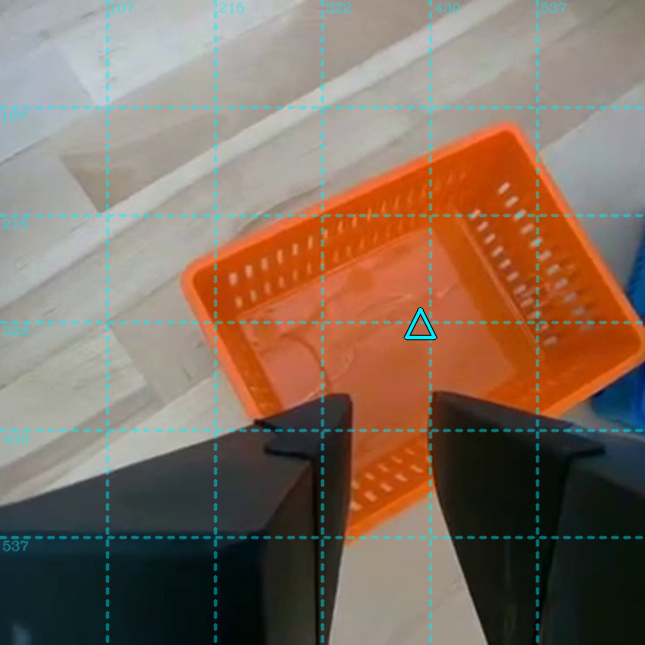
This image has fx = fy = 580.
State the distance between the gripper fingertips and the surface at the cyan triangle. 181 mm
